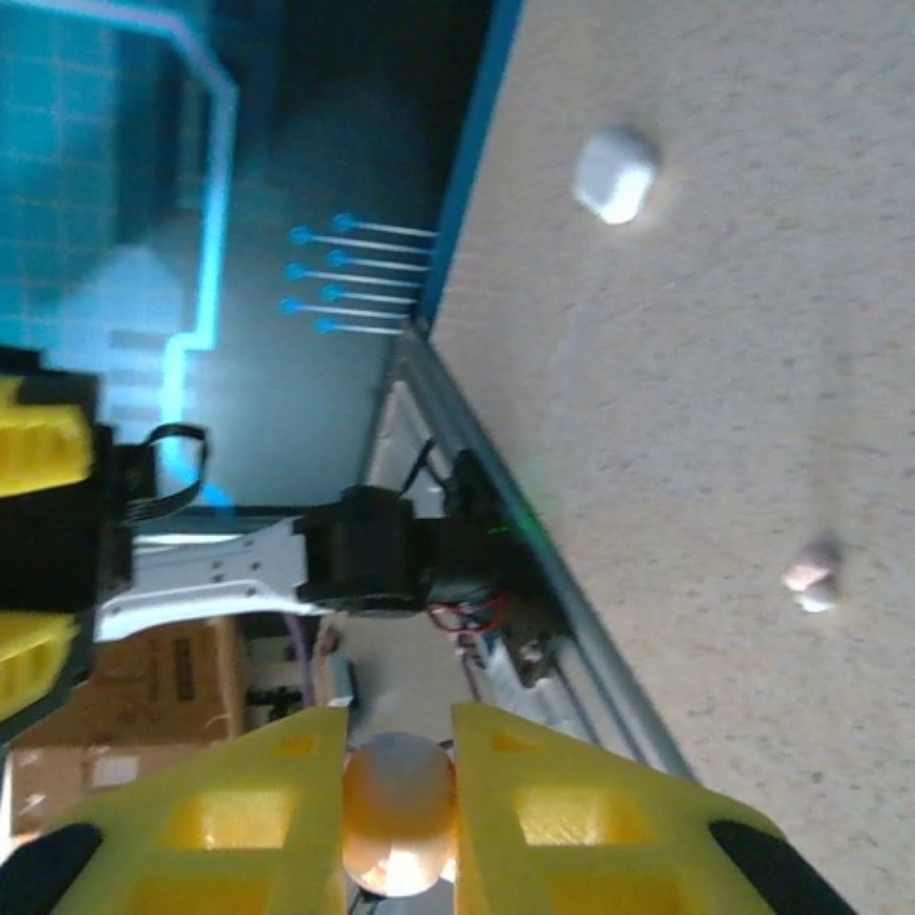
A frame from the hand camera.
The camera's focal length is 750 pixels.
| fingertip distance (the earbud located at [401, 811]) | 0.8 centimetres. |
